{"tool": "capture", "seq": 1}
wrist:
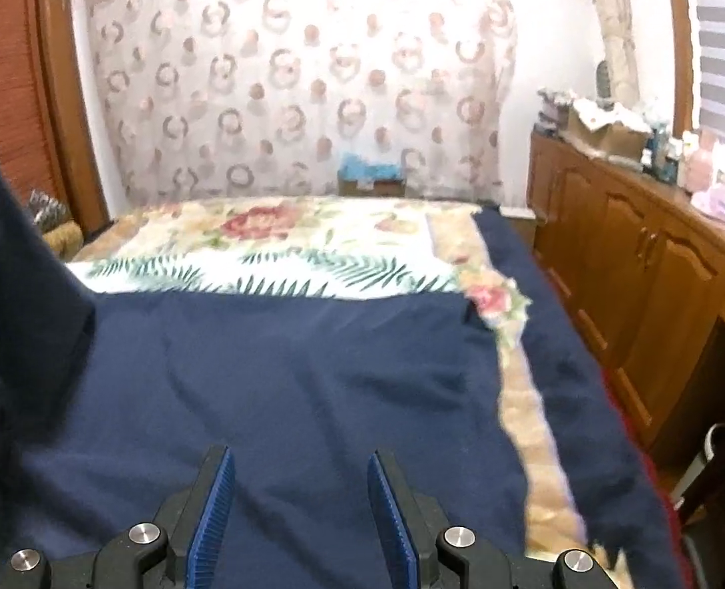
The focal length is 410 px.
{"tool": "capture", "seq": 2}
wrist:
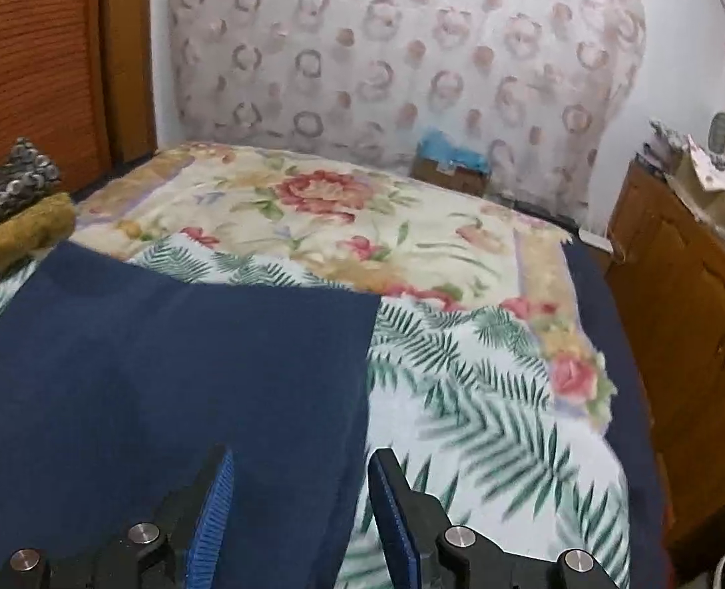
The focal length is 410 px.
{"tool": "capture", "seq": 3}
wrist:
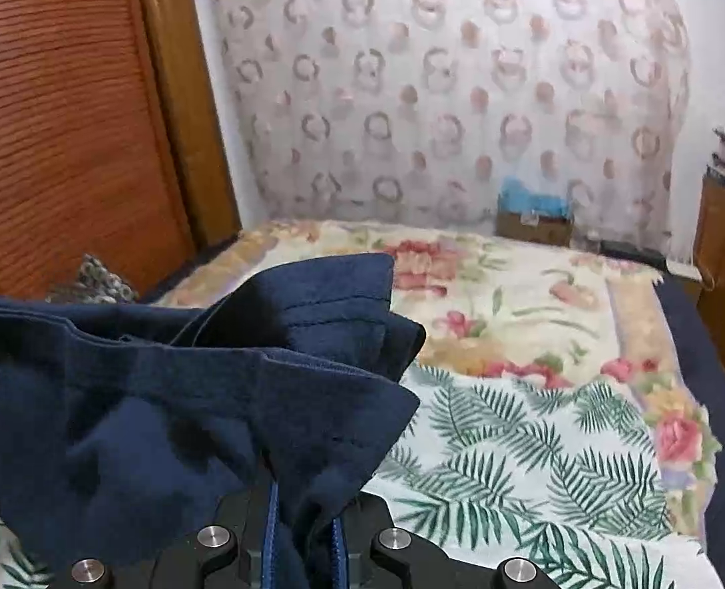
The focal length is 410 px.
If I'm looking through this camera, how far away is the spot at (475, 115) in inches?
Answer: Maybe 65.7 inches.
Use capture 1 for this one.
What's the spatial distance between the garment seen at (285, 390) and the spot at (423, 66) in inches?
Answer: Roughly 80.4 inches.
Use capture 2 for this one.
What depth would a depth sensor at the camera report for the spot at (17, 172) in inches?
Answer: Maybe 10.9 inches.
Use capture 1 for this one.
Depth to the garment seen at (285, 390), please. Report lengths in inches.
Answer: The garment seen at (285, 390) sits about 9.5 inches away.
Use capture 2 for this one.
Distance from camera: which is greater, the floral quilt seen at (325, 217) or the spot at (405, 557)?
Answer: The floral quilt seen at (325, 217), it's more distant.
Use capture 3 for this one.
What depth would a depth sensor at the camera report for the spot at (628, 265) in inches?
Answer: It's 42.6 inches away.
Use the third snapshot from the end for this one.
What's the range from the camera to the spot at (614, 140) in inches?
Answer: Depth: 51.9 inches.
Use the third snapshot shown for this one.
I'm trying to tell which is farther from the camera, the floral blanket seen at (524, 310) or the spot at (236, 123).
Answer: I think the spot at (236, 123).
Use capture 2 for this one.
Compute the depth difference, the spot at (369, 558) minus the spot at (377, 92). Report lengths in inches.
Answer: Just about -62.7 inches.
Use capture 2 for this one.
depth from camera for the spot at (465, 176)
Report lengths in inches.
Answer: The spot at (465, 176) sits about 65.6 inches away.
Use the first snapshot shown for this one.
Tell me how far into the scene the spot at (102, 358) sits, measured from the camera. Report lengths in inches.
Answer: Around 10.7 inches.
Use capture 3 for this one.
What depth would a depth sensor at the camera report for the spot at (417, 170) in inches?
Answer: Its depth is about 73.8 inches.
